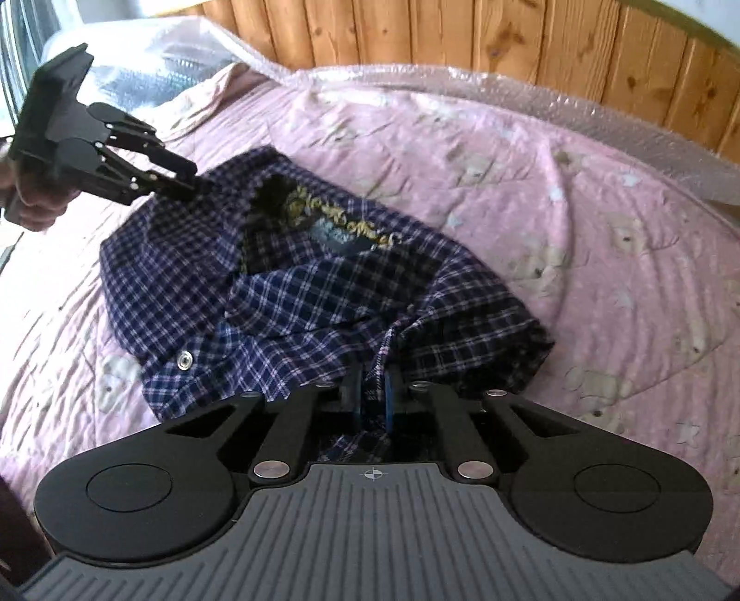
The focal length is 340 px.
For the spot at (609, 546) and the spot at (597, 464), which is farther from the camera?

The spot at (597, 464) is further.

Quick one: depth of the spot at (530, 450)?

Depth: 6.4 cm.

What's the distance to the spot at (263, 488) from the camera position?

I'd say 5.6 cm.

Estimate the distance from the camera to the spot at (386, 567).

4.0 cm from the camera.

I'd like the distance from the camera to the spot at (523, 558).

Its depth is about 3.9 cm.

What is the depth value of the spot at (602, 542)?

Close to 3.8 cm.

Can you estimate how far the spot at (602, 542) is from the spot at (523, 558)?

Close to 1.5 cm.

